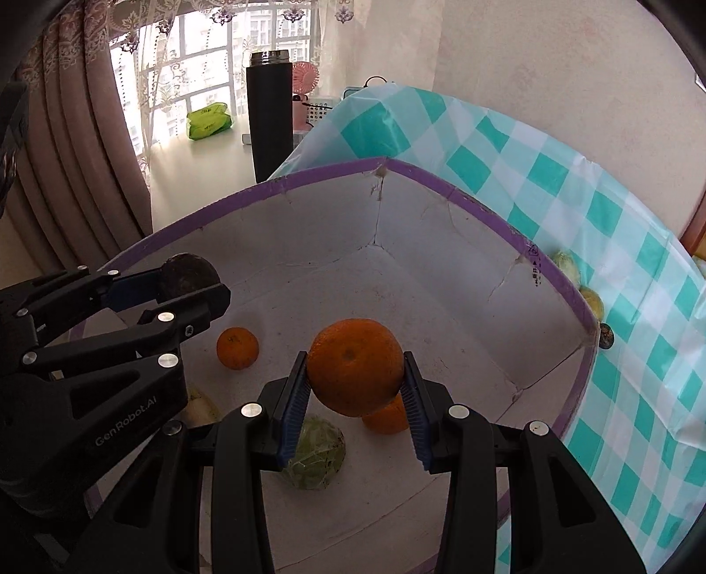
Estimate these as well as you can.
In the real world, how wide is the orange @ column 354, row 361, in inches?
1.5 in.
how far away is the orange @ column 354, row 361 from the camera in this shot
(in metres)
0.097 m.
